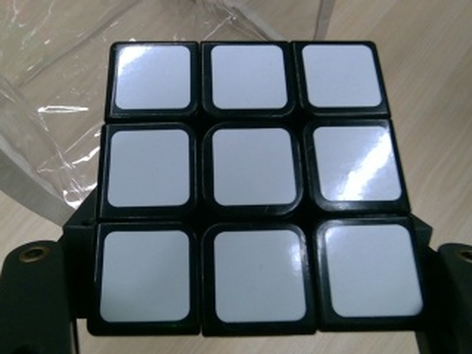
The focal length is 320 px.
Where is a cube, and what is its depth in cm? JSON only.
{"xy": [257, 291], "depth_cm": 5.7}
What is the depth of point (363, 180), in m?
0.065
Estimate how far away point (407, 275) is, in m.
0.061
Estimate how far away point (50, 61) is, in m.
0.310
